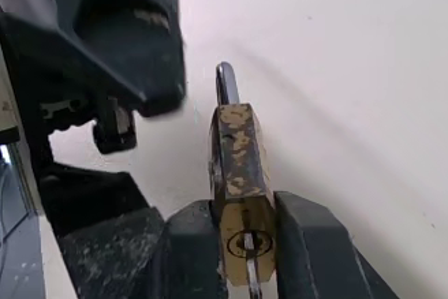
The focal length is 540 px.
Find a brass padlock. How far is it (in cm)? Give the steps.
Location: (239, 194)
Opposite edges: (213, 203), (272, 193)
Apparent span = √((272 - 213)² + (203 - 193)²) = 60 px
Physical span ≈ 1.0 cm
Depth = focal length × physical span / apparent span = 540 × 1.0 / 60 = 9.0 cm
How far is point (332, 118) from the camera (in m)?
0.269
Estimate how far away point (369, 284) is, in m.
0.069
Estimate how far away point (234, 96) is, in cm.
12.5
